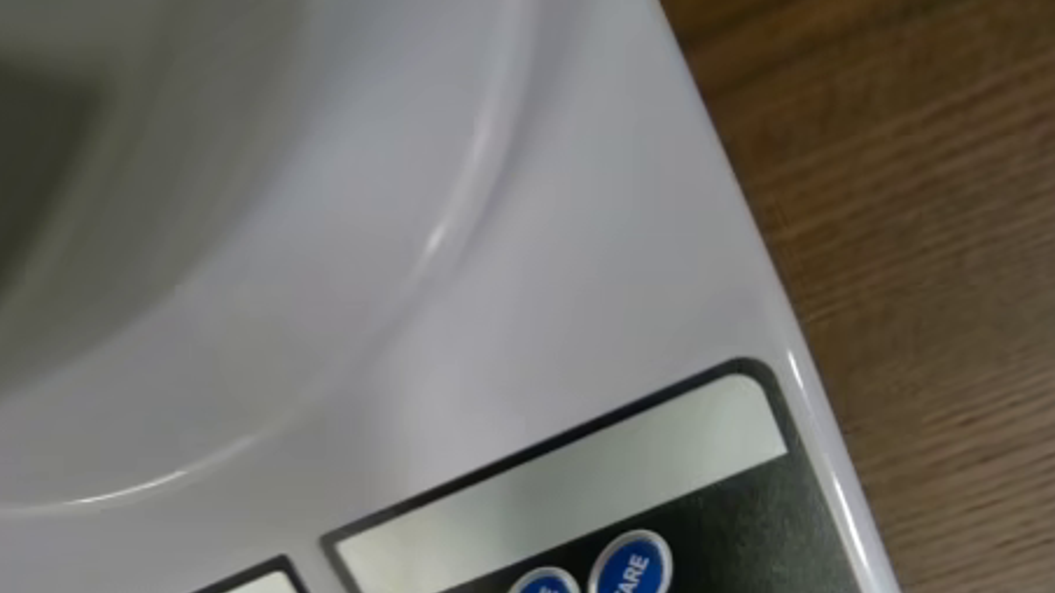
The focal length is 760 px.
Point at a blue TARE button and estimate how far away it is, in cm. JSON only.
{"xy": [626, 582], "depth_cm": 11.0}
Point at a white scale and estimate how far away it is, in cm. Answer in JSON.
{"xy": [516, 451], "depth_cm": 10.7}
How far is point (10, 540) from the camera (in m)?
0.119
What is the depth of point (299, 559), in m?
0.114
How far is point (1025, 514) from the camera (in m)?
0.120
